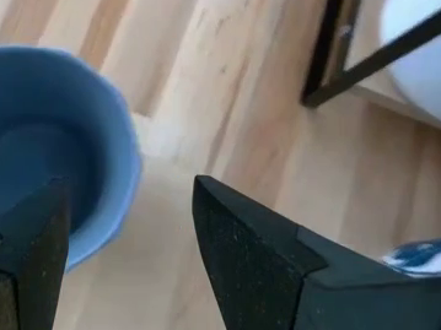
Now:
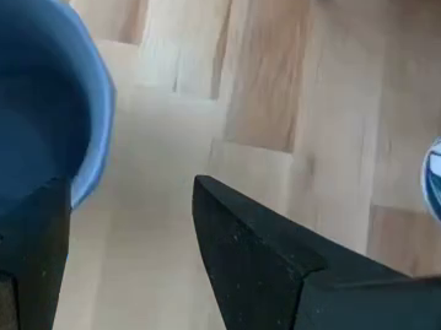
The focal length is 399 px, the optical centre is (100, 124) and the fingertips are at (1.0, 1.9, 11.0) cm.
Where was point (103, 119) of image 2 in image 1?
[129, 174]
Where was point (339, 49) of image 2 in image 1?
[319, 157]
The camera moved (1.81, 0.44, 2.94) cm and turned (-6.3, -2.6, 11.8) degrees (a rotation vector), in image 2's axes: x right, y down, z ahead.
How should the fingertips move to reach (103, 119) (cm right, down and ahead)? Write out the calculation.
Same point in image 1: (129, 174)
Lens distortion: small
With the camera's turn undone = (129, 174) rotated by (6.3, 2.6, -11.8) degrees = (152, 121)
Parallax in x = 152 − 103 = 49 px
Pixels from centre = 152 − 100 = 52 px
Depth = (focal length × move right − pixels from centre × move ahead) / parallax = (399 × 1.81 − 52 × 2.94) / 49 = (722.19 − 152.88) / 49 = 569.31 / 49 = 11.6 cm
Right of the camera = (x − centre x) × depth / focal length = (103 − 100) × 11.6 / 399 = 0.1 cm
Down from the camera = (y − centre y) × depth / focal length = (119 − 124) × 11.6 / 399 = -0.1 cm
From the fingertips = (right, down, depth) − fingertips = (0.1, -0.1, 11.6) − (1.0, 1.9, 11.0) = (-0.9, -2.0, 0.6) cm
Between the fingers? maybe
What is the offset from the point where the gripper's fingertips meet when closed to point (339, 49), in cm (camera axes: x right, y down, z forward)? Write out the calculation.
Same point in image 1: (319, 157)
Lens distortion: small
With the camera's turn undone = (319, 157) rotated by (6.3, 2.6, -11.8) degrees = (341, 65)
Parallax in y = 65 − 49 = 16 px
Pixels from centre = 65 − 124 = -59 px
Depth = (focal length × move down − pixels from centre × move ahead) / parallax = (399 × 0.44 − (-59) × 2.94) / 16 = (175.56 − (-173.46)) / 16 = 349.02 / 16 = 21.8 cm
Right of the camera ≈ 13.2 cm
Down from the camera ≈ -4.2 cm
From the fingertips = (right, down, depth) − fingertips = (13.2, -4.2, 21.8) − (1.0, 1.9, 11.0) = (12.2, -6.1, 10.8) cm
Between the fingers? no
